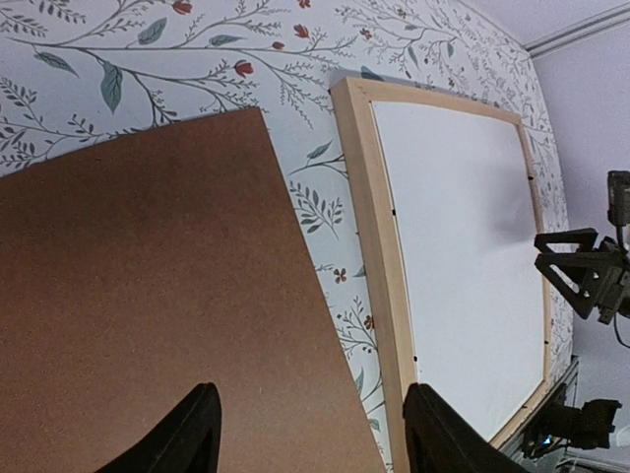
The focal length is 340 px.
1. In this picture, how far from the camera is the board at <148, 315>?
about 7 inches
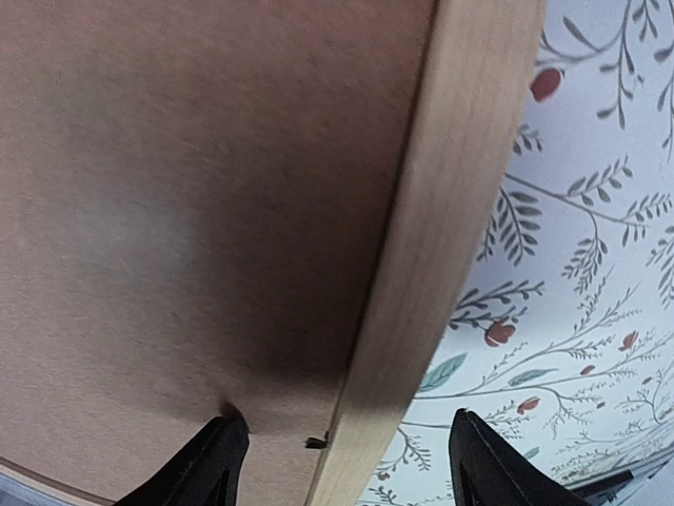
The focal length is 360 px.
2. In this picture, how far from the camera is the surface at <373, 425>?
about 4 inches
